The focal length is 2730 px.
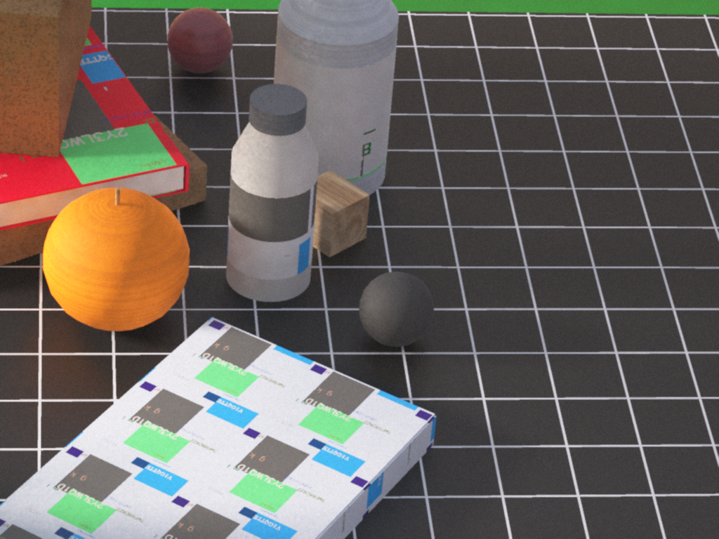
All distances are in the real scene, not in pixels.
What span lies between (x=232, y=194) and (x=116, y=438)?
0.171m

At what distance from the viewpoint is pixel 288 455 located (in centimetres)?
135.0

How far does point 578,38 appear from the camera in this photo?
1723mm

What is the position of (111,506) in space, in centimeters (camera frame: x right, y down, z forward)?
(-11.9, 11.4, 131.1)

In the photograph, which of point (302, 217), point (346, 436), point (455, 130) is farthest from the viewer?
point (455, 130)

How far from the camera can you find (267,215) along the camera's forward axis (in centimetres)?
144.7

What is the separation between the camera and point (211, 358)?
4.615ft

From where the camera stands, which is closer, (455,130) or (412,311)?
(412,311)

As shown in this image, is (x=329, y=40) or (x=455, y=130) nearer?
(x=329, y=40)

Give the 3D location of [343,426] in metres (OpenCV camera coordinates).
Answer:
(-0.008, 0.079, 1.370)

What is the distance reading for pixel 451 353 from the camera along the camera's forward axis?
1456mm

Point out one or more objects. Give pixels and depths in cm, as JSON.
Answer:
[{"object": "bottle", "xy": [272, 198], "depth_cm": 144.1}]

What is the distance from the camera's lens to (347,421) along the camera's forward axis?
1.374 metres

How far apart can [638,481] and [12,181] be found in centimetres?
37.7

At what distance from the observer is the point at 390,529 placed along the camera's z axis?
4.398 ft

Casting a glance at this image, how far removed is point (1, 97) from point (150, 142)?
91mm

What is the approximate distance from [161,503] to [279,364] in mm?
124

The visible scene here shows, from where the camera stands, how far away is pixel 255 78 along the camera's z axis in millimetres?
1660
